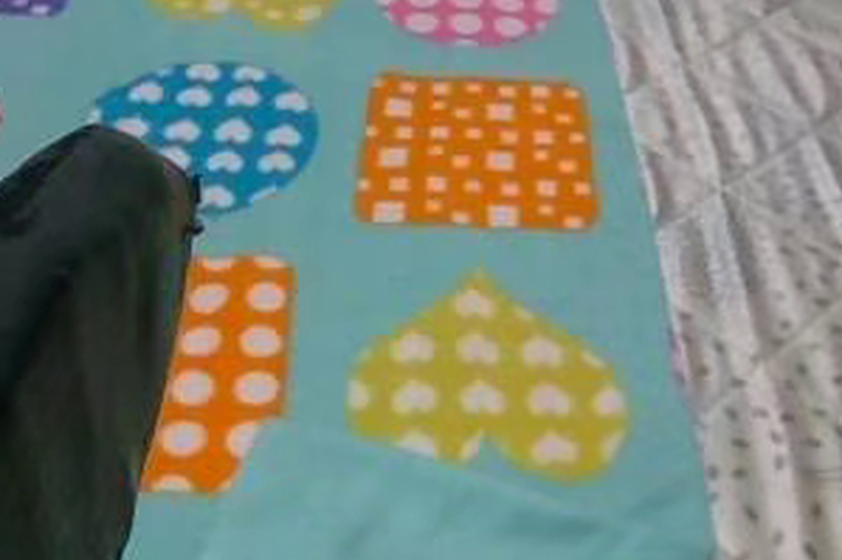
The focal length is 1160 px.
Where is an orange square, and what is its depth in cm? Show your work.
Location: (463, 153)
Endpoints: (363, 148), (591, 155)
Span in the image = sqrt((591 - 363)^2 + (155 - 148)^2) = 228 px
True span ≈ 13.4 cm
Depth = focal length * true span / span in the image = 1160 * 13.4 / 228 = 68.2 cm
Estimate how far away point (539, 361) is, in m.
0.554
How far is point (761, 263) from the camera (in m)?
0.629
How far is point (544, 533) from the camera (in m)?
0.480
